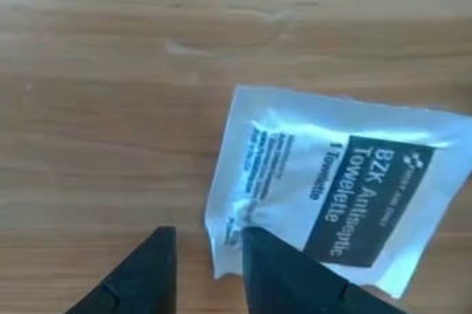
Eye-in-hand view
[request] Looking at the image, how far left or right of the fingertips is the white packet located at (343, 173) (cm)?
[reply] Right: 3 cm
